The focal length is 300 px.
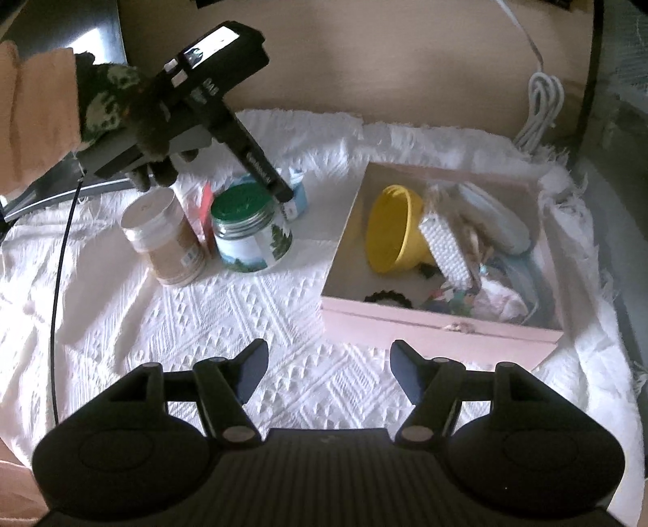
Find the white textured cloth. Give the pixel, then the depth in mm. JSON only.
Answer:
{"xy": [227, 320], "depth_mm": 302}

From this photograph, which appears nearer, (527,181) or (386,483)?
(386,483)

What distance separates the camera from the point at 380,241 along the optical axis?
1.022 feet

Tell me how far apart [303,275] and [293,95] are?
0.254 meters

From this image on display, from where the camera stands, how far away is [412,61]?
0.990ft

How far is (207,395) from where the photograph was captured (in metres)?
0.069

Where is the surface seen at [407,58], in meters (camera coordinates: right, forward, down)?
(0.104, 0.301, -0.270)

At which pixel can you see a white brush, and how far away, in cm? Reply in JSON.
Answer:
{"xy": [445, 251], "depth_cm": 23.2}

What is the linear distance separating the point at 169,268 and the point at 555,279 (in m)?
0.380

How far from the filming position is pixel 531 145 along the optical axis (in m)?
0.311

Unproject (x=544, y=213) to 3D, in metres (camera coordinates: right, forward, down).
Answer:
(0.229, 0.252, -0.064)

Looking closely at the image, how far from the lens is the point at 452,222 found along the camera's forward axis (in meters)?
0.230

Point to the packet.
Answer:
(297, 199)

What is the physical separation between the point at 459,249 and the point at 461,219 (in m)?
0.033

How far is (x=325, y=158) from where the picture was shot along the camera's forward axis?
0.381m

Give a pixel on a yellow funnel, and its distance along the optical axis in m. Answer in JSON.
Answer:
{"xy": [393, 231], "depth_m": 0.310}

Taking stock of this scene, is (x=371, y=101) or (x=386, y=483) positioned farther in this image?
(x=371, y=101)

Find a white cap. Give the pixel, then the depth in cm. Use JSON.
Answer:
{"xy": [148, 210], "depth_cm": 28.4}

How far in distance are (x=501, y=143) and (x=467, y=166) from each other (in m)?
0.061

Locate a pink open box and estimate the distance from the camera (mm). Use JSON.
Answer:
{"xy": [438, 328], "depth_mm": 212}

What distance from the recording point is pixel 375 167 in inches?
12.90

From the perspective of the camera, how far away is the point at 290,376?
0.842 feet

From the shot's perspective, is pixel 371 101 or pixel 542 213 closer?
pixel 542 213
